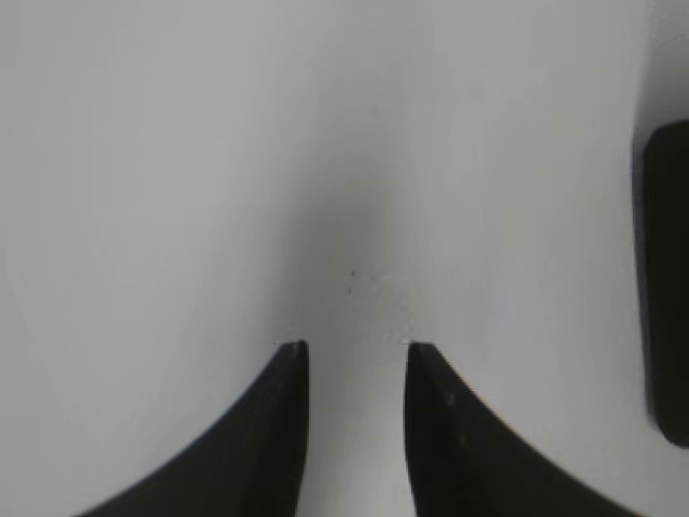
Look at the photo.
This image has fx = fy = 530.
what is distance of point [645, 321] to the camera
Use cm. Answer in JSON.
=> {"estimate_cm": 26.4}
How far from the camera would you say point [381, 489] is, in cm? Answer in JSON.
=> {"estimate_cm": 26.8}
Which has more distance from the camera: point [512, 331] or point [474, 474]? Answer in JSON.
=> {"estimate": "point [512, 331]"}
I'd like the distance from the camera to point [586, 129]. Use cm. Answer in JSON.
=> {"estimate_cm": 27.4}
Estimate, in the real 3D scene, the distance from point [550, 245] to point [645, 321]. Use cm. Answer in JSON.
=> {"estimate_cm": 5.8}
